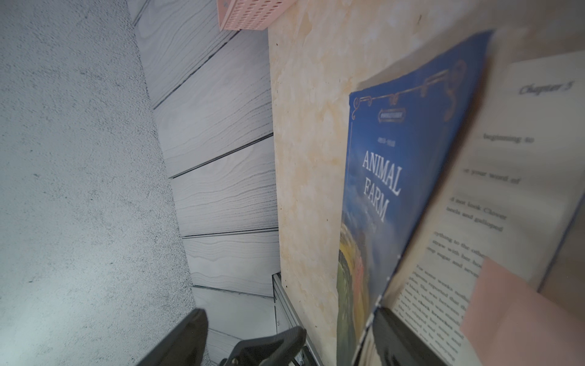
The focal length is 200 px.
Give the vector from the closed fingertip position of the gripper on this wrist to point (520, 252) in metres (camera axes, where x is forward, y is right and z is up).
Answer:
(0.006, 0.109, 0.024)

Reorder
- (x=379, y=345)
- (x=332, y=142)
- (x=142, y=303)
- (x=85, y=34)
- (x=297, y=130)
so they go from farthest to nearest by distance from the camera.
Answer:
(x=142, y=303)
(x=85, y=34)
(x=297, y=130)
(x=332, y=142)
(x=379, y=345)

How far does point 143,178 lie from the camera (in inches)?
16.71

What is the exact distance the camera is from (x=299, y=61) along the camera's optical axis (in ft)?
0.926

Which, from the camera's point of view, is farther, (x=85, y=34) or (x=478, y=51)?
(x=85, y=34)

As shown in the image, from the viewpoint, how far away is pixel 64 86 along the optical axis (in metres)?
0.369

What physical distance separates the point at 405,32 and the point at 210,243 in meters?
0.487

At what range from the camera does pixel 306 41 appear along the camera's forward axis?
0.851 ft

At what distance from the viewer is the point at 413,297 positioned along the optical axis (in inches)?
6.21

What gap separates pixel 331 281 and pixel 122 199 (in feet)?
1.420

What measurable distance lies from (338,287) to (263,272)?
0.326 m

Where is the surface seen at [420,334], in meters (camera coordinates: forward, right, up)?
(0.156, 0.100, -0.101)

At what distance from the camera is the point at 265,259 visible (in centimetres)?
54.2

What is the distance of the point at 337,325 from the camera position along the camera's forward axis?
0.934ft

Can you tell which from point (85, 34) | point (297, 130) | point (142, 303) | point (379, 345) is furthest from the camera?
point (142, 303)

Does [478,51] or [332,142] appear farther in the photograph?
[332,142]

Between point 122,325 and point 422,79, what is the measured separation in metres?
0.659

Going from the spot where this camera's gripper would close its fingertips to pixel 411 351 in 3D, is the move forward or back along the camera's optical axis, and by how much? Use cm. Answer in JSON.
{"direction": "back", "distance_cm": 2.7}

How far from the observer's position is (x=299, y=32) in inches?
10.62

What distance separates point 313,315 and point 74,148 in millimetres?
524

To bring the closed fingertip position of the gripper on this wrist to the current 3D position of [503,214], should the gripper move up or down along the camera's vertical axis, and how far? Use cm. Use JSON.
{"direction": "up", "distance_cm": 4.1}

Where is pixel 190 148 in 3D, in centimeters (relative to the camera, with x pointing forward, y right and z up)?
(42.4, -20.4, 8.6)

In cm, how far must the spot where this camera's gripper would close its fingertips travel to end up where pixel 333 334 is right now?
25.4

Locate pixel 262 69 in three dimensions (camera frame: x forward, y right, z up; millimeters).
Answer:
(414, -55, 231)

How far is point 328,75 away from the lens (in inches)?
8.96

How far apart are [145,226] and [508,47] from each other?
55.3 centimetres
